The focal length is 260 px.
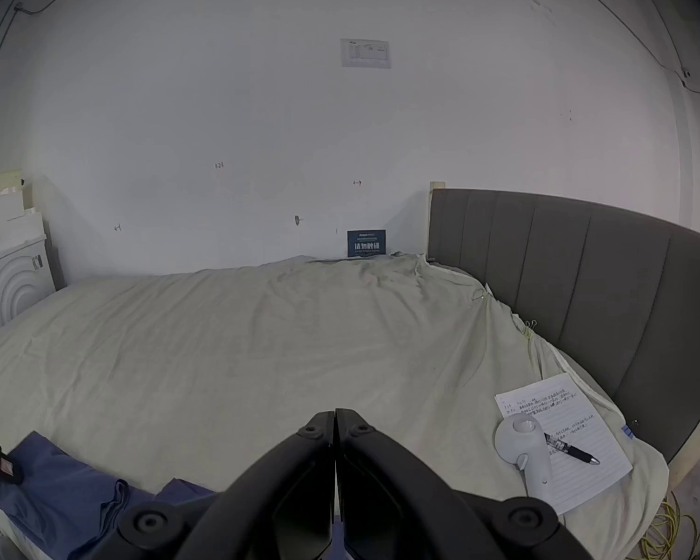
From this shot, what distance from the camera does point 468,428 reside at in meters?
0.300

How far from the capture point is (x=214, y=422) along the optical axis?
31.3cm

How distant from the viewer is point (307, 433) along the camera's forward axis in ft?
0.263

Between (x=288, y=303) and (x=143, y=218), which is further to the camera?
(x=143, y=218)

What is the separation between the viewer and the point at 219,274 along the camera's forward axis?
3.244 ft

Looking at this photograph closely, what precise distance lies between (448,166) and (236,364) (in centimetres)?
119.2

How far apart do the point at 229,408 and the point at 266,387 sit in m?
0.070

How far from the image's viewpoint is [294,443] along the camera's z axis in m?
0.072

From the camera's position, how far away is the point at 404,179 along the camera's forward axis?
1.140m

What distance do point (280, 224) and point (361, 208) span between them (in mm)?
366

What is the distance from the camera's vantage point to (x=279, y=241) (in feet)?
3.814

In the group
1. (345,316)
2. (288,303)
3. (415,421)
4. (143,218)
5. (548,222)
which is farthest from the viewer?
(143,218)

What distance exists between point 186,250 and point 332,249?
27.94 inches

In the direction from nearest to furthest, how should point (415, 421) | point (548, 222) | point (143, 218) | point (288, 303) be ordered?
point (415, 421) → point (548, 222) → point (288, 303) → point (143, 218)

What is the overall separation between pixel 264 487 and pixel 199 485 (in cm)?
29.8

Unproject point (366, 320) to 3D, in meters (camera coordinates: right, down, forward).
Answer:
(0.037, 0.090, 0.588)

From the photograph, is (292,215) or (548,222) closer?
(548,222)

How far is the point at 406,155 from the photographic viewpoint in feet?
3.619

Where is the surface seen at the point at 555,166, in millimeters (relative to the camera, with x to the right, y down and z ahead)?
(1214, -689, 1171)

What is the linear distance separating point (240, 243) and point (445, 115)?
3.736ft

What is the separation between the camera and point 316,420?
93 mm

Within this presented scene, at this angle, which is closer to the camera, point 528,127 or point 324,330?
point 324,330

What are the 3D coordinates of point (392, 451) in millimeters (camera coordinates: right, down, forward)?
(13, 51, 68)
